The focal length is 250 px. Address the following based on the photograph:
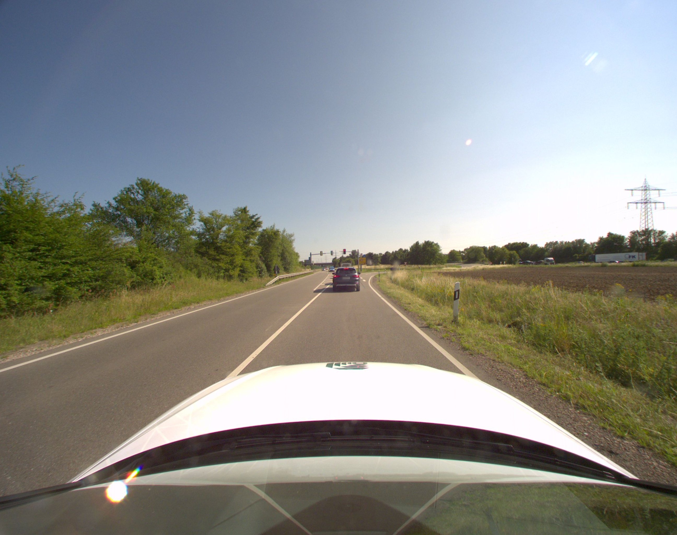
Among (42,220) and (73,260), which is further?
(73,260)

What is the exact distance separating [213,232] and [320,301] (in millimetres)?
15388

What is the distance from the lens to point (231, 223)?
866 inches

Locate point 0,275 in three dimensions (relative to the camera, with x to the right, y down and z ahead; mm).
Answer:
(-8705, 243, 6428)

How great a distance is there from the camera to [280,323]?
6972mm

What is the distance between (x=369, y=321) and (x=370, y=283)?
16938 millimetres

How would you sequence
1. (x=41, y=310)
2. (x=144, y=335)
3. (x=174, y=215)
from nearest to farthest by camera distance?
(x=144, y=335) < (x=41, y=310) < (x=174, y=215)

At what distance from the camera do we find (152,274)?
11719 millimetres

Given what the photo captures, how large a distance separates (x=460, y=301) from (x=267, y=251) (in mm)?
28800

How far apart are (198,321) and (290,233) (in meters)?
41.8

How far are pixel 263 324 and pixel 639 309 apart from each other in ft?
28.3

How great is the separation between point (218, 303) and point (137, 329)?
15.9 feet

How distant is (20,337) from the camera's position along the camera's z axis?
18.9 feet

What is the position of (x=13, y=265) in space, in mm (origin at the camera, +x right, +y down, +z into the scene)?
(-9036, -21, 6940)

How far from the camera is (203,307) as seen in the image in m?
10.2

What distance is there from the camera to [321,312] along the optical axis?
28.7 feet

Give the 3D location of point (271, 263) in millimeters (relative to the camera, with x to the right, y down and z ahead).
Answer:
(-9867, -335, 34714)

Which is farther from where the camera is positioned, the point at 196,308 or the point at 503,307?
the point at 196,308

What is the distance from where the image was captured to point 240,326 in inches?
261

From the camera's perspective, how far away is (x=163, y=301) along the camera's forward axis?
10.5m

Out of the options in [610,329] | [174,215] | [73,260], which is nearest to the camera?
[610,329]

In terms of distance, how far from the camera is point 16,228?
7235mm

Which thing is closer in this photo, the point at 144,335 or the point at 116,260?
the point at 144,335
